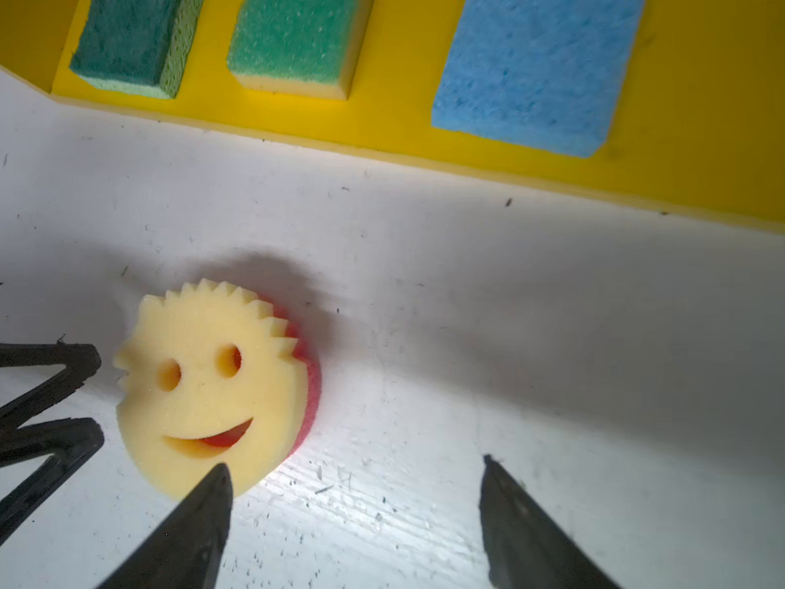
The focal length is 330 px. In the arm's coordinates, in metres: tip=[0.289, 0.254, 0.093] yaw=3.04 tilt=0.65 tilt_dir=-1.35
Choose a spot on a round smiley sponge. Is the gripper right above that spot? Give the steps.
Round smiley sponge: pixel (219, 383)
Spot straight below the gripper: (394, 416)
Error right in the picture ≈ -0.082 m
Error up in the picture ≈ 0.018 m
Picture right, in the arm's axes = (cos(yaw), sin(yaw)) = (cos(3.04), sin(3.04)) = (-0.995, 0.101)
Picture up, in the arm's axes = (-sin(yaw), cos(yaw)) = (-0.101, -0.995)
Move = error right × picture right + error up × picture up = -0.082 × (-0.995, 0.101) + 0.018 × (-0.101, -0.995) = (0.080, -0.026) m
Goal = tip + move = (0.289, 0.254) + (0.080, -0.026) = (0.369, 0.228) m
Length of the move = √(0.080² + (-0.026)²) = 0.084 m
Lined up (within 0.02 m)? 0.084 ≥ 0.02, so no
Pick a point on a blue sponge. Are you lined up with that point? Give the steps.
Blue sponge: pixel (539, 56)
Spot straight below the gripper: (394, 416)
Error right in the picture ≈ 0.072 m
Error up in the picture ≈ 0.157 m
Picture right, in the arm's axes = (cos(yaw), sin(yaw)) = (cos(3.04), sin(3.04)) = (-0.995, 0.101)
Picture up, in the arm's axes = (-sin(yaw), cos(yaw)) = (-0.101, -0.995)
Move = error right × picture right + error up × picture up = 0.072 × (-0.995, 0.101) + 0.157 × (-0.101, -0.995) = (-0.087, -0.149) m
Goal = tip + move = (0.289, 0.254) + (-0.087, -0.149) = (0.202, 0.105) m
Length of the move = √((-0.087)² + (-0.149)²) = 0.173 m
Lined up (within 0.02 m)? 0.173 ≥ 0.02, so no
